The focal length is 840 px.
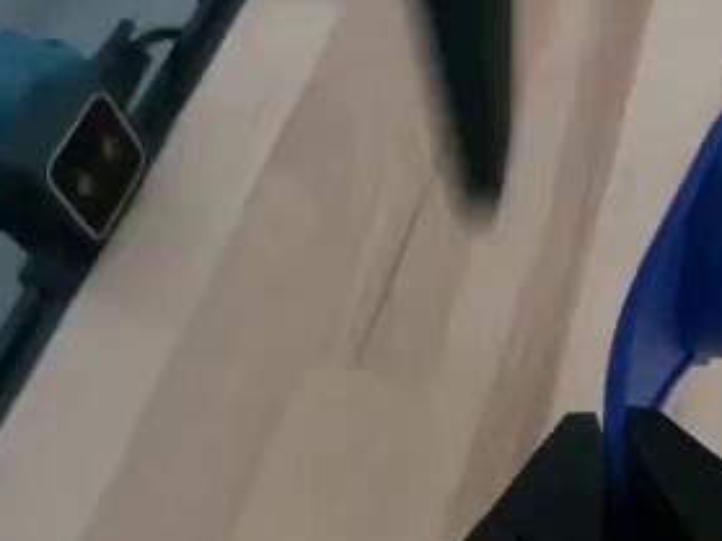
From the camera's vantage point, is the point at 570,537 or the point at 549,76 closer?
the point at 570,537

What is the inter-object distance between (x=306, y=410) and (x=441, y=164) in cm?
11.6

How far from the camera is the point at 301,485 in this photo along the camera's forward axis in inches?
11.24

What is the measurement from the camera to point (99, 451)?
30.0 cm

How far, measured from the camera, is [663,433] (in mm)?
92

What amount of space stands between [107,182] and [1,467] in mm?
105

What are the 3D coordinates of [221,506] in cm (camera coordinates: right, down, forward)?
(-4.5, 7.8, 28.5)

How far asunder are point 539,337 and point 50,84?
0.19m

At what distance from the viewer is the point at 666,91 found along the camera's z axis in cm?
35.5

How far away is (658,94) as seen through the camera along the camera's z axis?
354 millimetres

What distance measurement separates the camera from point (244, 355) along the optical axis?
312 mm

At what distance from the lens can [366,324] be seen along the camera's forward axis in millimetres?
313

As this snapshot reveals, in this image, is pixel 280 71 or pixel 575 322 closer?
pixel 575 322

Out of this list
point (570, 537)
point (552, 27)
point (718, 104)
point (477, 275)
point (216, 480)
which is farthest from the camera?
point (552, 27)

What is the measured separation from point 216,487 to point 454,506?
79 millimetres

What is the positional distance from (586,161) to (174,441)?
192 millimetres

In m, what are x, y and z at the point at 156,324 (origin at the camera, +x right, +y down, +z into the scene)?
(-0.072, 0.020, 0.322)

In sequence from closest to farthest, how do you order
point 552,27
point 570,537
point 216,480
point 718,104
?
point 570,537 → point 216,480 → point 718,104 → point 552,27

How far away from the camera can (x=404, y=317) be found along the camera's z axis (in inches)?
12.33

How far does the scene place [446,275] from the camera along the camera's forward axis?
32.0cm

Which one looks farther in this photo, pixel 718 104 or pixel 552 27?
pixel 552 27

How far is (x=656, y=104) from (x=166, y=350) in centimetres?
22.4

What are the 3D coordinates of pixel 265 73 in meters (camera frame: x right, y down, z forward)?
(-0.039, -0.085, 0.378)
